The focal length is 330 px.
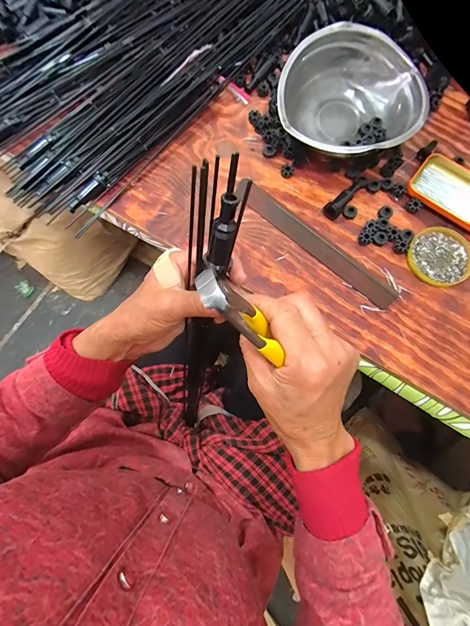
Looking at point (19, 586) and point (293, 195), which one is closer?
point (19, 586)

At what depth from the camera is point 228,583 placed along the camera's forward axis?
0.24m

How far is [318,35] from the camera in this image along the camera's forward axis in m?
0.45

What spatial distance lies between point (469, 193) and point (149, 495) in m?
0.58

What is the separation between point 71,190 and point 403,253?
19.22 inches

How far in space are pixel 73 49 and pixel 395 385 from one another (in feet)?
2.30

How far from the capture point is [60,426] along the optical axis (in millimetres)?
330

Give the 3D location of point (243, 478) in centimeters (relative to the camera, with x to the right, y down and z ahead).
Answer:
(1.1, 23.1, 45.7)

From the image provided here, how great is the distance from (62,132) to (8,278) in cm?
110.6

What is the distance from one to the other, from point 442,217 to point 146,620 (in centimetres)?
55.8

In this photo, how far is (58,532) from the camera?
206 millimetres

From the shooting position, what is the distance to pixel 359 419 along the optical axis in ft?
3.44

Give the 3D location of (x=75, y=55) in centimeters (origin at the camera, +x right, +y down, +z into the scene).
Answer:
(-25.4, -41.0, 52.2)

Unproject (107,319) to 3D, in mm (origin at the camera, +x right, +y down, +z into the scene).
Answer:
(-115, 6, 296)

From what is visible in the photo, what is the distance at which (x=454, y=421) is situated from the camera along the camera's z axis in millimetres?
424

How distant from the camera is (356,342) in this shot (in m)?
0.42

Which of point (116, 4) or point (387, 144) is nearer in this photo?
point (387, 144)

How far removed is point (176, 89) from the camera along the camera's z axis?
0.51 metres

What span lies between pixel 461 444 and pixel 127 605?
1.06 m

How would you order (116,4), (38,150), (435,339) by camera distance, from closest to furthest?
(435,339) < (38,150) < (116,4)

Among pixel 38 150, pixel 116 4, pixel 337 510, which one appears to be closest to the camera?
pixel 337 510

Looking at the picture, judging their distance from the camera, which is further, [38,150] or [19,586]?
[38,150]

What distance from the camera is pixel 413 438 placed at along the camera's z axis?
3.416ft
